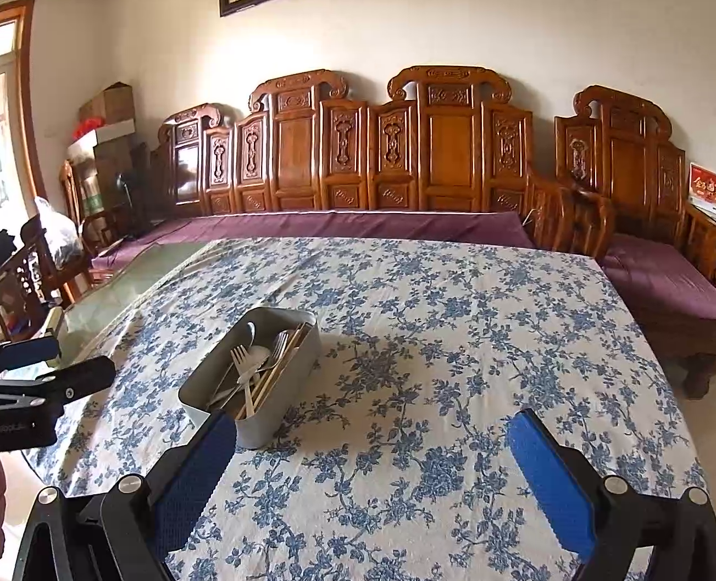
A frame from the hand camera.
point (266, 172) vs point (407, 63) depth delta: 12.7 inches
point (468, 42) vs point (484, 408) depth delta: 29.2 inches
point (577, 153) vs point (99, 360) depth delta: 38.4 inches
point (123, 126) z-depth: 60.9 inches
